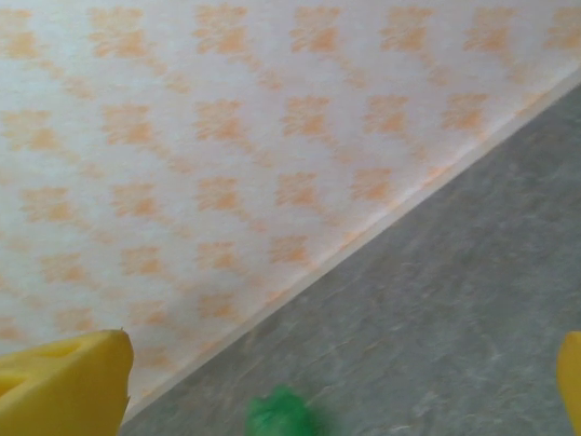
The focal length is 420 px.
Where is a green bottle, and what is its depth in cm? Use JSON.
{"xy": [281, 428], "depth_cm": 36.9}
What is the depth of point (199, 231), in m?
0.53
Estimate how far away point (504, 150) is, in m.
0.47
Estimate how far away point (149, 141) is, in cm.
45.8
